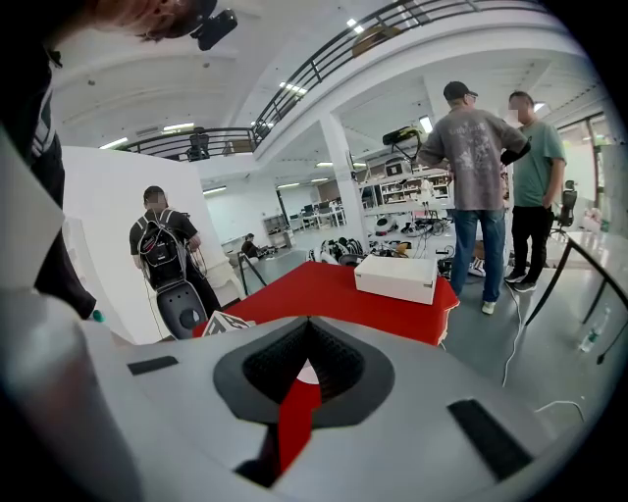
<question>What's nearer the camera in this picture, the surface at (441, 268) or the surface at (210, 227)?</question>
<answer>surface at (441, 268)</answer>
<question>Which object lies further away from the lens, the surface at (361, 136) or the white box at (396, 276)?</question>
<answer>surface at (361, 136)</answer>
